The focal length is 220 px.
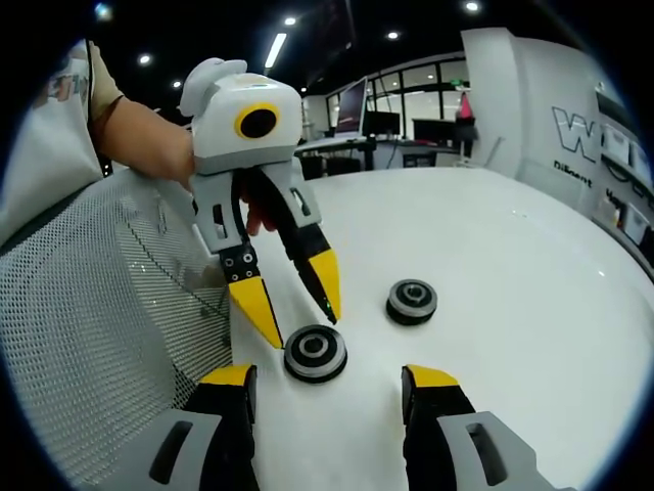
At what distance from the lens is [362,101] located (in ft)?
1.938

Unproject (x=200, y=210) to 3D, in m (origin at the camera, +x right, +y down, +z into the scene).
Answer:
(-0.082, -0.031, 0.118)

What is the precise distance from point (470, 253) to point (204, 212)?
29.4 centimetres

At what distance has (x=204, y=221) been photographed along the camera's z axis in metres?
0.118

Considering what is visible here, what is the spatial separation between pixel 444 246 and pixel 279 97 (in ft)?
0.839

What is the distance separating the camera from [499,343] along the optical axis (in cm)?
13.2

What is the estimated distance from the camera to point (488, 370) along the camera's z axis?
11.5 cm

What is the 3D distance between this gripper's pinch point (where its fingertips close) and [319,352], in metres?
0.012

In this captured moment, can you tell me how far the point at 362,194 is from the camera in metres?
0.449

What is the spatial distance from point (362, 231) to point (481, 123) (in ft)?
7.423

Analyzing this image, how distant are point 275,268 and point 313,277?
4.52 inches

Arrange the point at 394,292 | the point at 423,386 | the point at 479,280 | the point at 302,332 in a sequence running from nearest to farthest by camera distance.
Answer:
the point at 423,386, the point at 302,332, the point at 394,292, the point at 479,280

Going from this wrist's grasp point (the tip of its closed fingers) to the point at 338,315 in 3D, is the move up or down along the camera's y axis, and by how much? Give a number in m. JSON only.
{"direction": "up", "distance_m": 0.023}

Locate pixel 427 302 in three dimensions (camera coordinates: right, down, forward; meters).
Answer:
(0.081, 0.035, 0.162)

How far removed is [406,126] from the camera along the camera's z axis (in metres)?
3.179

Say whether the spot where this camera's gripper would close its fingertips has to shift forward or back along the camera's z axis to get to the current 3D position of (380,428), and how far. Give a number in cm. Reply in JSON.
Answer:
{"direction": "back", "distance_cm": 2.5}

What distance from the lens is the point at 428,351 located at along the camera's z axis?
14.2 cm

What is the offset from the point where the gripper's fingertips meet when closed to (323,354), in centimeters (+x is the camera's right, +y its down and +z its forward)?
(-0.8, 0.0, 0.5)

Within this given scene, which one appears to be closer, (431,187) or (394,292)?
(394,292)

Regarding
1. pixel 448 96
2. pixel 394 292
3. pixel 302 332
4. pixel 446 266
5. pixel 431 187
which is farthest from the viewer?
pixel 448 96

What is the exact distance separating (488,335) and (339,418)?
5.51 inches

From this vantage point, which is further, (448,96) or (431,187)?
(448,96)

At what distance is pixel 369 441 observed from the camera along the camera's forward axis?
0.306 feet

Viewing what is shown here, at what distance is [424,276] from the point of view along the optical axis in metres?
0.215

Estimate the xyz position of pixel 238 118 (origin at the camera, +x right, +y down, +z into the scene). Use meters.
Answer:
(-0.051, -0.078, 0.094)

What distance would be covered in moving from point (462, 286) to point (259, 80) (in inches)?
9.92

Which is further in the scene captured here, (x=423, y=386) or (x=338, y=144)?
(x=338, y=144)
